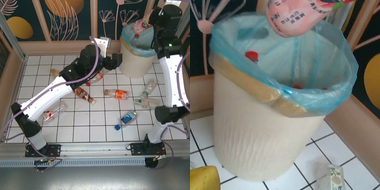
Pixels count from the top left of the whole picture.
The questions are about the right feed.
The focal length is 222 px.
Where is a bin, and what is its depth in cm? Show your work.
Location: (254, 134)
Opposite edges: (214, 96), (349, 96)
Size in pixels = 349 − 214 = 135 px
Real size ≈ 24.4 cm
Depth = focal length × real size ÷ size in pixels = 222 × 24.4 ÷ 135 = 40.1 cm
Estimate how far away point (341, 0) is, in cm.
26.3
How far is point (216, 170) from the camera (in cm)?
9.2
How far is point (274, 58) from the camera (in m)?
0.55
